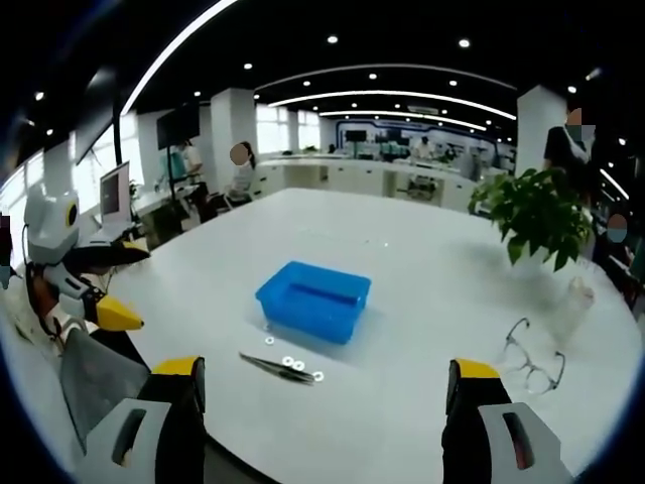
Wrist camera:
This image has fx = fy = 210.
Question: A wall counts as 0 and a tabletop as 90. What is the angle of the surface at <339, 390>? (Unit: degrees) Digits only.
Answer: 90

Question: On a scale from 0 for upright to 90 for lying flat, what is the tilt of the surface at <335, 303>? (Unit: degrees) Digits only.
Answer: 86

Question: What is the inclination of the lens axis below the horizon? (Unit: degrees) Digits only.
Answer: 26

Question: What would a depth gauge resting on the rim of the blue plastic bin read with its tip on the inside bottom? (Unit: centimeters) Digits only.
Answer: 5.0

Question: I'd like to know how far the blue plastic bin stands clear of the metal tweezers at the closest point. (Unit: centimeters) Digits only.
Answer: 6.1

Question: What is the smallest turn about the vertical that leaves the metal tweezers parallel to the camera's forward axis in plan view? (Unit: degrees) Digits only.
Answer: 71

